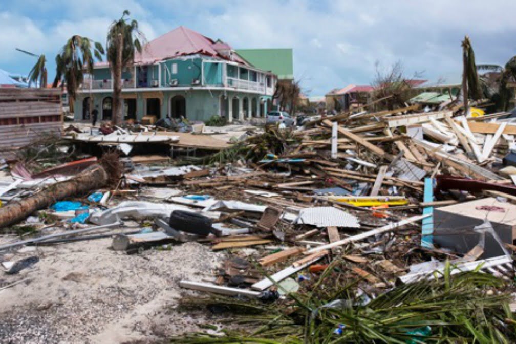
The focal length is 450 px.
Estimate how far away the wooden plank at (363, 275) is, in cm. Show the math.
Opposite edges: (351, 266), (379, 282)
Actual size ≈ 31.5 cm
Size in the image = √((379 − 351)² + (282 − 266)²) = 32 px
Distance = focal length × actual size ÷ size in the image = 450 × 31.5 ÷ 32 = 443.0 cm
